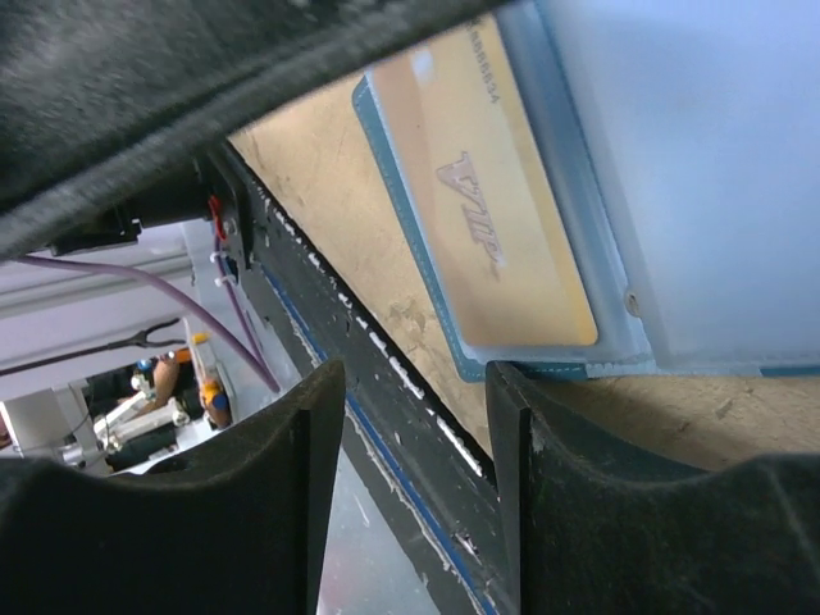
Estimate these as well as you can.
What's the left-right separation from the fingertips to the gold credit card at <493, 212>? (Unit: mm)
19 millimetres right
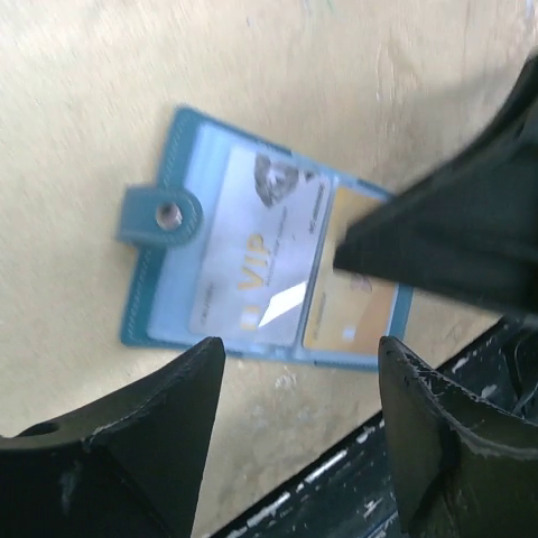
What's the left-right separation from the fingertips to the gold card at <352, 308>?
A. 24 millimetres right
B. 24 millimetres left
A.
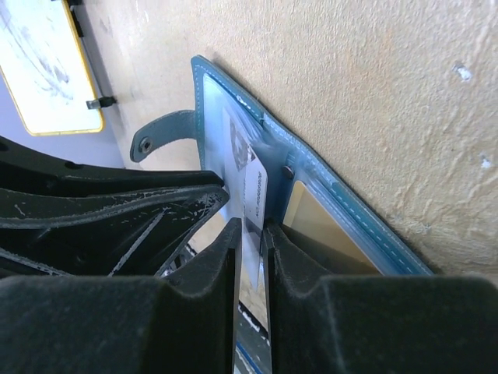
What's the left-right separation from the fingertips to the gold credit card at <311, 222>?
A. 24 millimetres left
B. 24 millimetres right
B.
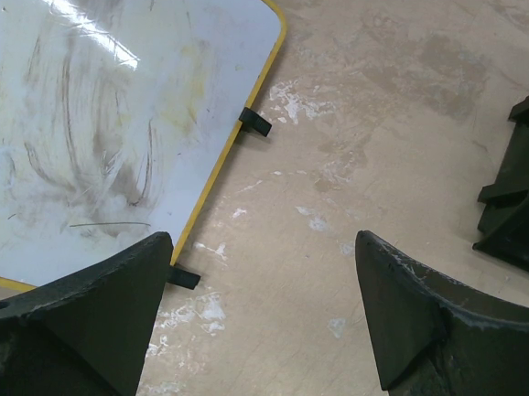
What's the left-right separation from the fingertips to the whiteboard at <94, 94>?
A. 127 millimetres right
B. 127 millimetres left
B.
